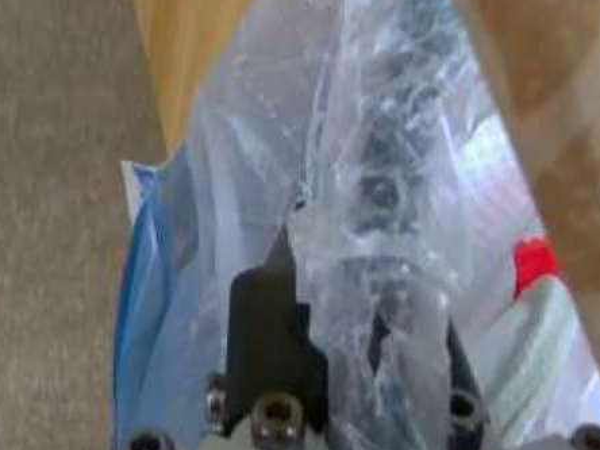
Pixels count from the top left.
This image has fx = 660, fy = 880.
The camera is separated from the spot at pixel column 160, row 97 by 55.7 centimeters.
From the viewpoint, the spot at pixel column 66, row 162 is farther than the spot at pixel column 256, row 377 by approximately 41.1 centimeters.
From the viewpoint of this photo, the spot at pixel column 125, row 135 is 54.5 centimeters away.
